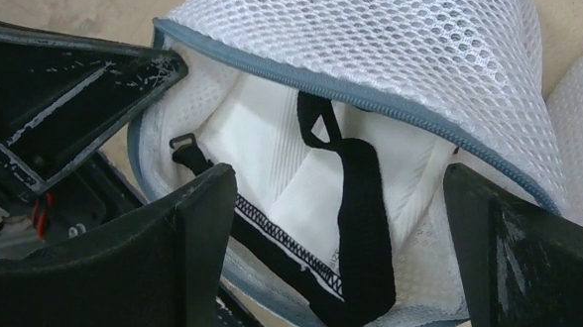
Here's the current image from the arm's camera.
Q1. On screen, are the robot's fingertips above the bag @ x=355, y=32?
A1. no

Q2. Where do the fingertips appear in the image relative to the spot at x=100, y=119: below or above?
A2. below

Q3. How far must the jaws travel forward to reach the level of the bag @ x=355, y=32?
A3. approx. 2.7 cm

